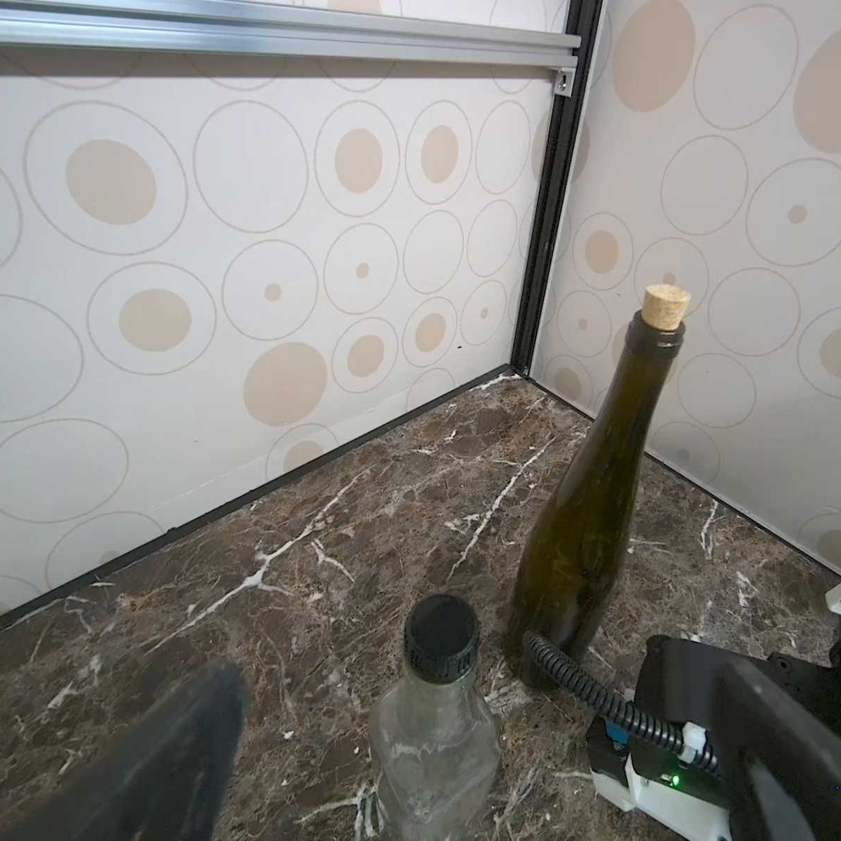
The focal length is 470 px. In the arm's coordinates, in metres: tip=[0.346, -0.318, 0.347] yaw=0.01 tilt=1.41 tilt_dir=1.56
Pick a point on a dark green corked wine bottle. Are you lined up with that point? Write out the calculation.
Dark green corked wine bottle: pixel (579, 535)
Where the gripper would land if lowered vertically: below the image
Gap right in the image: about 0.087 m
Gap up in the image: about 0.167 m
Image right, in the arm's axes = (cos(yaw), sin(yaw)) = (cos(0.01), sin(0.01)) = (1.000, 0.010)
Image up, in the arm's axes = (-sin(yaw), cos(yaw)) = (-0.010, 1.000)
Move = gap right * image right + gap up * image up = 0.087 * (1.000, 0.010) + 0.167 * (-0.010, 1.000) = (0.085, 0.168) m
Goal = tip + move = (0.346, -0.318) + (0.085, 0.168) = (0.431, -0.150) m
Distance to move = sqrt(0.085^2 + 0.168^2) = 0.188 m
Lined up (within 0.02 m)? 0.188 >= 0.02, so no
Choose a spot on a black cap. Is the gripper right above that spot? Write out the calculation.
Black cap: pixel (443, 623)
Where the gripper would land if lowered vertically: below the image
Gap right in the image: about -0.004 m
Gap up in the image: about 0.052 m
Image right, in the arm's axes = (cos(yaw), sin(yaw)) = (cos(0.01), sin(0.01)) = (1.000, 0.010)
Image up, in the arm's axes = (-sin(yaw), cos(yaw)) = (-0.010, 1.000)
Move = gap right * image right + gap up * image up = -0.004 * (1.000, 0.010) + 0.052 * (-0.010, 1.000) = (-0.005, 0.052) m
Goal = tip + move = (0.346, -0.318) + (-0.005, 0.052) = (0.341, -0.266) m
Distance to move = sqrt((-0.005)^2 + 0.052^2) = 0.052 m
Lined up (within 0.02 m)? 0.052 >= 0.02, so no
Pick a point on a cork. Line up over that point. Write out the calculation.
Cork: pixel (668, 299)
Where the gripper would land if lowered vertically: below the image
Gap right in the image: about 0.098 m
Gap up in the image: about 0.177 m
Image right, in the arm's axes = (cos(yaw), sin(yaw)) = (cos(0.01), sin(0.01)) = (1.000, 0.010)
Image up, in the arm's axes = (-sin(yaw), cos(yaw)) = (-0.010, 1.000)
Move = gap right * image right + gap up * image up = 0.098 * (1.000, 0.010) + 0.177 * (-0.010, 1.000) = (0.096, 0.178) m
Goal = tip + move = (0.346, -0.318) + (0.096, 0.178) = (0.442, -0.140) m
Distance to move = sqrt(0.096^2 + 0.178^2) = 0.202 m
Lined up before the move (within 0.02 m)? 0.202 >= 0.02, so no
